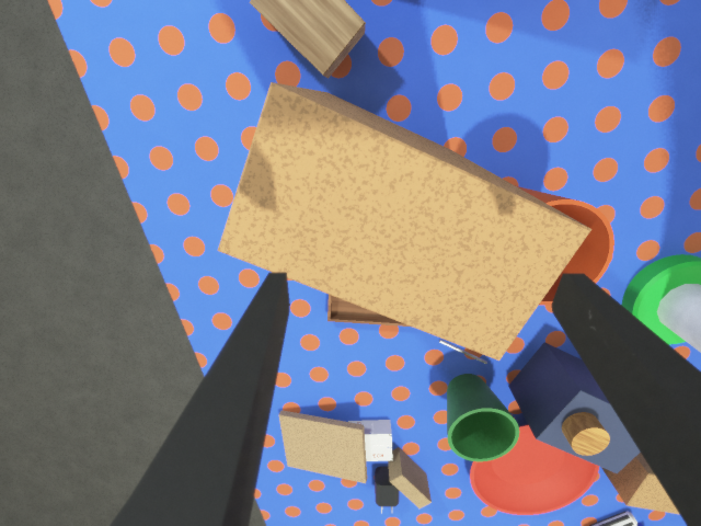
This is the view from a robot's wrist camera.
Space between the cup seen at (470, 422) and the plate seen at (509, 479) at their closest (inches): 1.3 inches
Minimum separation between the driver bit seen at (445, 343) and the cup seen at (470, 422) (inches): 0.7 inches
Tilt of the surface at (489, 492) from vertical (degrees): 53°
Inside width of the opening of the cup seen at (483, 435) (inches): 2.4 inches
